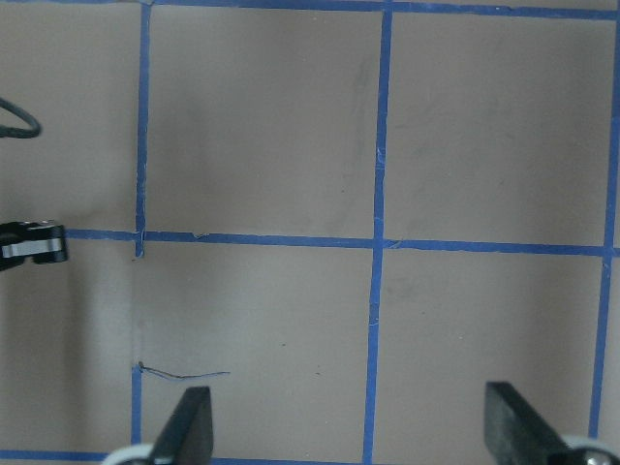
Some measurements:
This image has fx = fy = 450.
Query: Checking: how far is the point at (286, 27) from my camera right now?
Result: The range from the camera to the point at (286, 27) is 455 millimetres.
Query: The point at (599, 158) and the point at (46, 317): distance?
Result: The estimated distance from the point at (46, 317) to the point at (599, 158) is 599 millimetres.
Query: For this image, determine the depth of the point at (599, 158).
Result: Measured from the camera, the point at (599, 158) is 461 millimetres away.
Query: i need the depth for the point at (336, 212)
Result: The distance from the camera to the point at (336, 212) is 466 millimetres.
Query: depth from camera for the point at (539, 139)
Result: The distance from the camera to the point at (539, 139) is 461 millimetres.
Query: Along the viewing direction, how far away is the point at (274, 40)?
Result: The z-distance from the camera to the point at (274, 40) is 456 millimetres.
